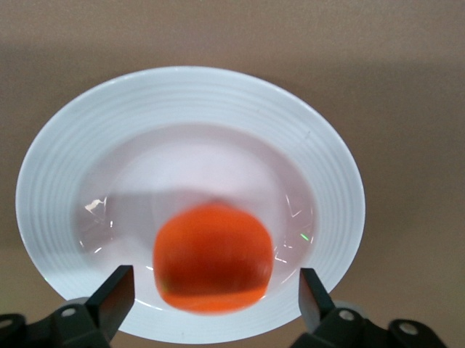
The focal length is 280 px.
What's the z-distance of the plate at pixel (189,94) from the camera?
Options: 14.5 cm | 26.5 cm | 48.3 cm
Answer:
14.5 cm
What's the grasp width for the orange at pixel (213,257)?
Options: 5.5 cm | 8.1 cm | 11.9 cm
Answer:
8.1 cm
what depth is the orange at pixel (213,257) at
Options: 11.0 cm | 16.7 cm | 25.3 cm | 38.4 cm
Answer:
16.7 cm
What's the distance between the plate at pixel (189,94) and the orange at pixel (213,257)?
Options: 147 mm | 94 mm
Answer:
94 mm
